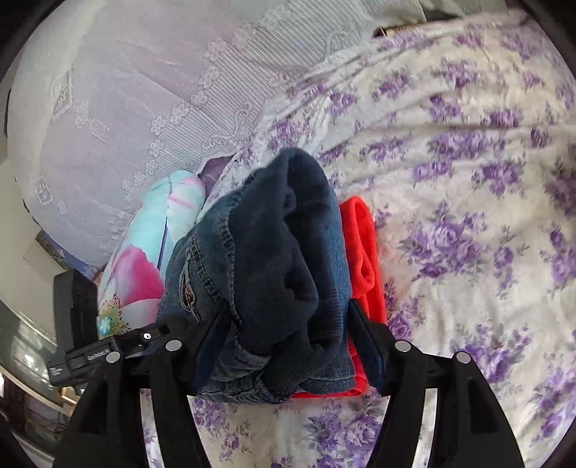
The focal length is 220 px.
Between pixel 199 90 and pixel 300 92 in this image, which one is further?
pixel 199 90

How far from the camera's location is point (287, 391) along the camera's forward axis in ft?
0.282

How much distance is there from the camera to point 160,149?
0.436 metres

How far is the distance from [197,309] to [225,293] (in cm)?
4.3

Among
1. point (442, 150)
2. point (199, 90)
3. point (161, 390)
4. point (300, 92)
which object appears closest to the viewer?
point (161, 390)

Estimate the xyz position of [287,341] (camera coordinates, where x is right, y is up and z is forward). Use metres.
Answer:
(0.000, -0.045, 0.086)

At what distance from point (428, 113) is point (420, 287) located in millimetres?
183

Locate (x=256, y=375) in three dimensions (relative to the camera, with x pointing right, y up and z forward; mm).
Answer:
(-16, -70, 93)

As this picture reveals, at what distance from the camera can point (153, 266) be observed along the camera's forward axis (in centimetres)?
33.8

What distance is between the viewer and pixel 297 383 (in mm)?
85

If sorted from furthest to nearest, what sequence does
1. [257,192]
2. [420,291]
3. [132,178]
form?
1. [132,178]
2. [420,291]
3. [257,192]

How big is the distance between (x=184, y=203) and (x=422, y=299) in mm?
450

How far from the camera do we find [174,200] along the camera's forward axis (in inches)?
16.55

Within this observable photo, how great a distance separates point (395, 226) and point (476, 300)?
94mm

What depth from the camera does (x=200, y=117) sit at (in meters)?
0.388

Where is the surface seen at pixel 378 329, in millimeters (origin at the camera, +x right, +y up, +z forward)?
(37, -39, 80)

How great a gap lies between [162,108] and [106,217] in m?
0.485

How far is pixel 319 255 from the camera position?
0.093 metres

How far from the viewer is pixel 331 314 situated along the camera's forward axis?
89 millimetres

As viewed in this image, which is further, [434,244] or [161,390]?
[434,244]

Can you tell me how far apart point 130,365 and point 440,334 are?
164mm

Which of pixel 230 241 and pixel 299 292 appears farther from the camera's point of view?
pixel 230 241

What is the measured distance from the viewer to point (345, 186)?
0.233 m
